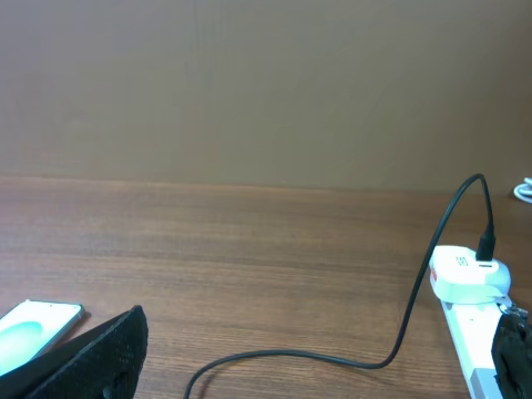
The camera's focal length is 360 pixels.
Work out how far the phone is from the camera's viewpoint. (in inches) Around 12.7 in
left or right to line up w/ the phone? Left
